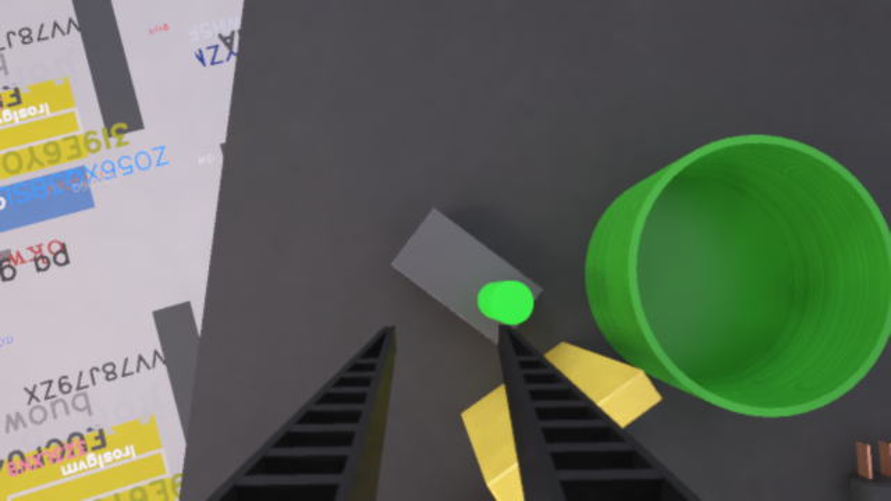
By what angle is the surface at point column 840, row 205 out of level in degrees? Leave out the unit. 88
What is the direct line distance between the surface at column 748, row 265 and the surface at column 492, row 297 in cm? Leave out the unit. 16.8
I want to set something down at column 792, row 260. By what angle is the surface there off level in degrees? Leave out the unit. 87
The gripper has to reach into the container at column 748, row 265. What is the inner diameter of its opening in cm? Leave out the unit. 11.5
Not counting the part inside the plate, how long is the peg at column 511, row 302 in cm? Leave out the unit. 4.0
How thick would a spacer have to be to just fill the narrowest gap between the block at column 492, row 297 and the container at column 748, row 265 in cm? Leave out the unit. 3.0
